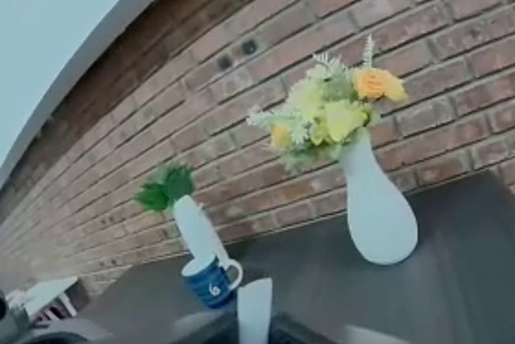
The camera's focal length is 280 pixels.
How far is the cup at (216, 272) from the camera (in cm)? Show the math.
Actual size ≈ 9.5 cm
Endpoints: (195, 294), (230, 259)
Size in pixels = sqrt((230 - 195)^2 + (294 - 259)^2) = 49 px
Distance from the camera = focal length * actual size / size in pixels = 280 * 9.5 / 49 = 54.3 cm
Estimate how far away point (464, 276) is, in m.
0.300
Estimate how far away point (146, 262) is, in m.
1.021
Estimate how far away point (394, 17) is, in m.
0.465
